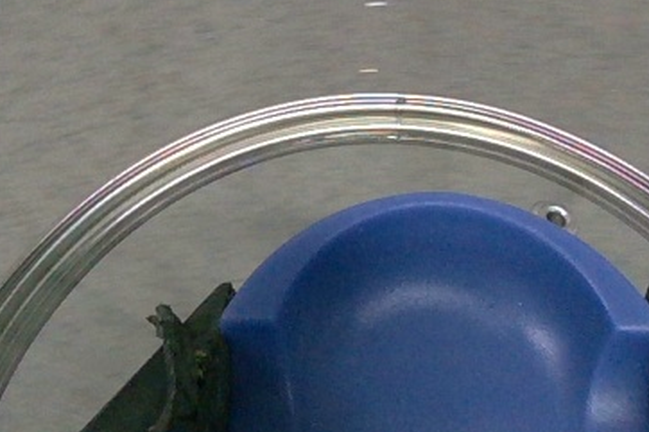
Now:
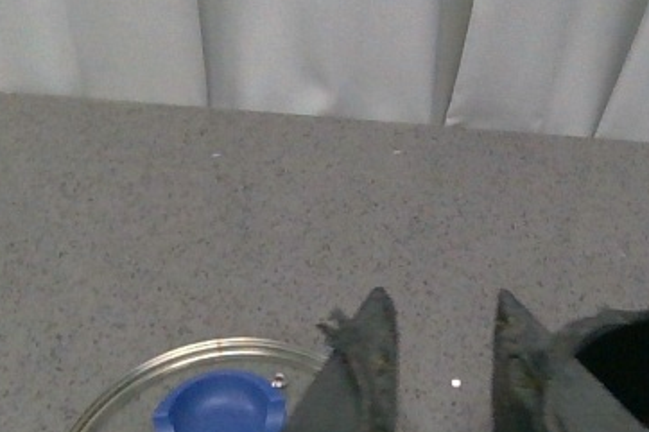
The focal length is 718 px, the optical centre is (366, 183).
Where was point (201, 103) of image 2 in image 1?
out of view
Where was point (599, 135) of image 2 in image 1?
out of view
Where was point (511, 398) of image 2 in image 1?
on the gripper
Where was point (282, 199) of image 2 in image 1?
[199, 72]
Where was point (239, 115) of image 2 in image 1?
out of view
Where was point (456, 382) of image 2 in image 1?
hidden
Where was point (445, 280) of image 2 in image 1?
hidden
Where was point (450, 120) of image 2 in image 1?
out of view
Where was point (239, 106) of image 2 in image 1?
out of view
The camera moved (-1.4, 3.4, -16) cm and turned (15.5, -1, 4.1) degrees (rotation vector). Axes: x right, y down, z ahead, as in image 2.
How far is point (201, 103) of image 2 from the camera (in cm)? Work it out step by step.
In image 1: out of view, so can't triangulate
Estimated depth: about 58.6 cm
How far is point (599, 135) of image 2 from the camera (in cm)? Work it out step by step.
In image 1: out of view, so can't triangulate
Estimated depth: about 59.2 cm
